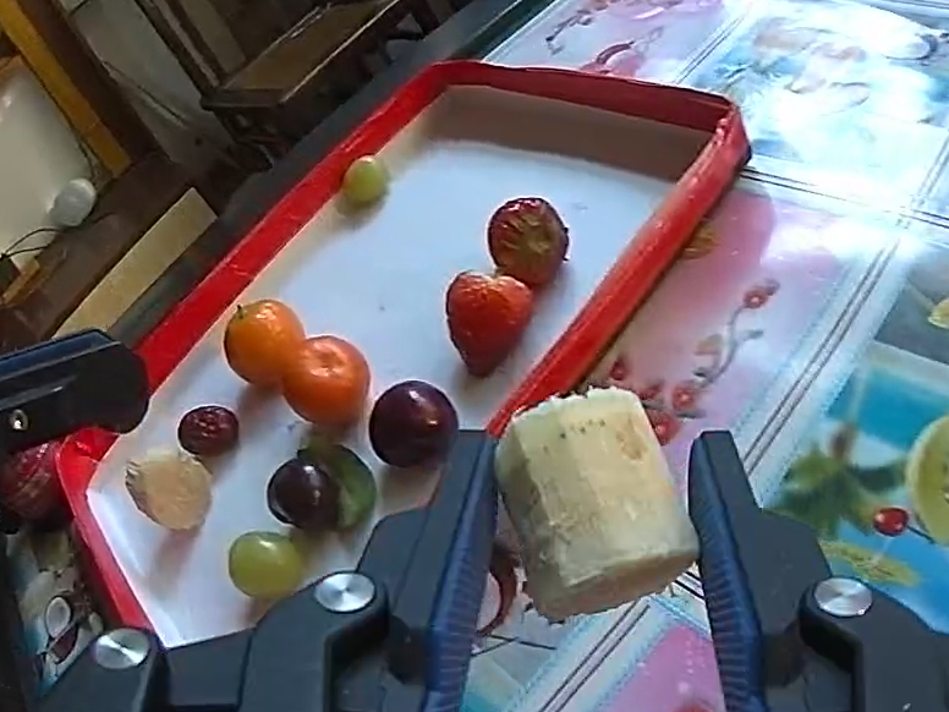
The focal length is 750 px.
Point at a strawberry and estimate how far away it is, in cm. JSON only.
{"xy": [491, 307], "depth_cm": 25.5}
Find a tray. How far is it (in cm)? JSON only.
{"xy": [634, 164], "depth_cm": 31.8}
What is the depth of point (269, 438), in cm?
27.8
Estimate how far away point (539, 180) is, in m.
0.336
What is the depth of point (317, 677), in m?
0.064
